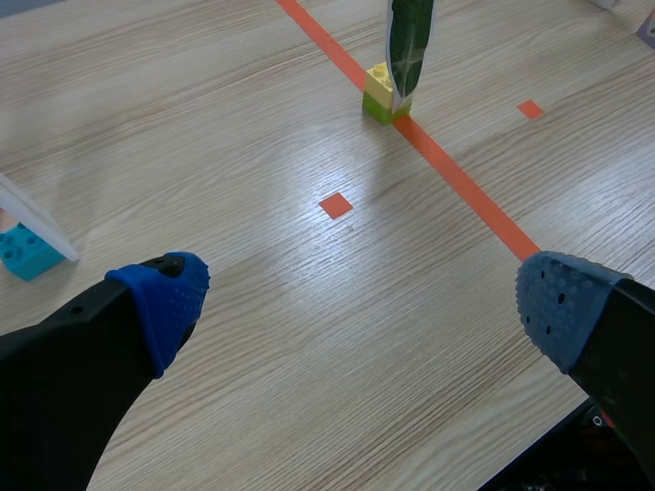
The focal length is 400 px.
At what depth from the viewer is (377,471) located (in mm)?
234

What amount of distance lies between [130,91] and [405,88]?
0.255 metres

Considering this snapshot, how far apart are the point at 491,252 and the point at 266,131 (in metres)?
0.214

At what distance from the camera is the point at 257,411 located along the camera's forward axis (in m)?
0.247

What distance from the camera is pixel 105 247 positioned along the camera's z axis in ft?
0.977

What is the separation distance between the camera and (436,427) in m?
0.245

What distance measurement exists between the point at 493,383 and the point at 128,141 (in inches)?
13.58

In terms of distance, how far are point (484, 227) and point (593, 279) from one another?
0.242 metres

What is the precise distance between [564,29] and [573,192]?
229 mm

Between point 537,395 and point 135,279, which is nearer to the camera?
point 135,279

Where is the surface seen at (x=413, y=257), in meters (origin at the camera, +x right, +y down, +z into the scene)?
(0.061, 0.003, 0.299)

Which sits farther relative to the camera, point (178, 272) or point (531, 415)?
point (531, 415)

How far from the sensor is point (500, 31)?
0.431 meters

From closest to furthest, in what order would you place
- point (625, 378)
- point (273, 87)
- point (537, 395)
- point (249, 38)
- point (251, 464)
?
point (625, 378)
point (251, 464)
point (537, 395)
point (273, 87)
point (249, 38)

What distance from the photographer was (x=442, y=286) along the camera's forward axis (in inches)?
11.37

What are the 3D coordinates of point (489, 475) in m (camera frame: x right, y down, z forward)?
(0.093, 0.130, 0.234)

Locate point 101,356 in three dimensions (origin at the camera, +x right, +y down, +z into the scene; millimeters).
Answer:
(-44, 20, 76)

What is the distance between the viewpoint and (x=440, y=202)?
32.3 centimetres

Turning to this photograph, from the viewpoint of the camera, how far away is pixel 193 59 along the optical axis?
398mm

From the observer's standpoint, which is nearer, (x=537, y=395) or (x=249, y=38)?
(x=537, y=395)

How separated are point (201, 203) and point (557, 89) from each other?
354 mm

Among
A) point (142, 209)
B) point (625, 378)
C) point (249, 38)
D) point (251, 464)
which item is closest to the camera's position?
point (625, 378)

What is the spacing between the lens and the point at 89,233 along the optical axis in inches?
11.91
